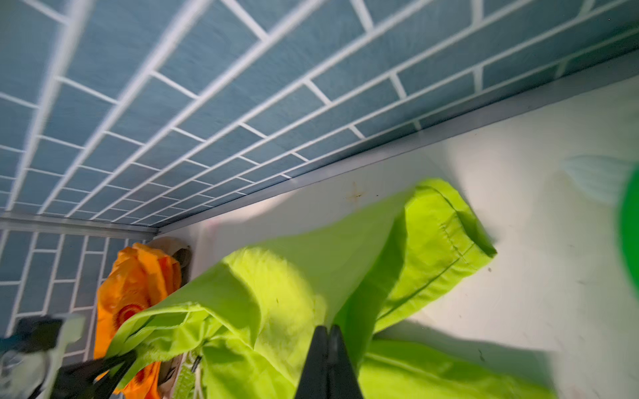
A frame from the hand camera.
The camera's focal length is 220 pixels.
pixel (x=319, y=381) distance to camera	65 mm.
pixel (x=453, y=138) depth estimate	239 mm.
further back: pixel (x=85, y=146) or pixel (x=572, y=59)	Pixel (x=85, y=146).
